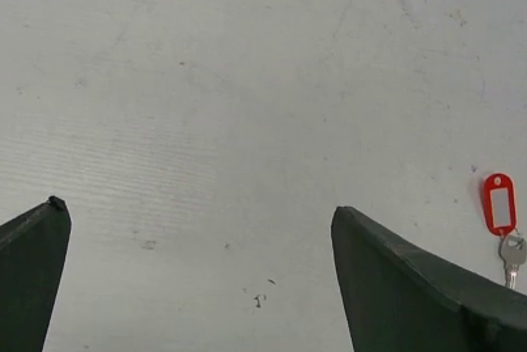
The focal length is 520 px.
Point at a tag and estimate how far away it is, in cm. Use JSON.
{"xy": [497, 190], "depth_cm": 38.8}
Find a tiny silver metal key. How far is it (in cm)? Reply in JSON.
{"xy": [514, 245], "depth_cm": 39.0}
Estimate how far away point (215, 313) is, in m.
0.342
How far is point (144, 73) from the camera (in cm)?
36.5
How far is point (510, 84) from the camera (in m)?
0.419
